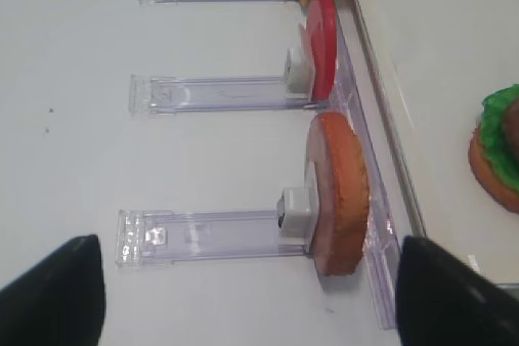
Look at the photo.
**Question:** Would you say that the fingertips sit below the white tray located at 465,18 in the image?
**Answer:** yes

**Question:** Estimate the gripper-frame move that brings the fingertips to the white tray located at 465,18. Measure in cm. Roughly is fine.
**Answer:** right by 21 / up by 0 / forward by 38

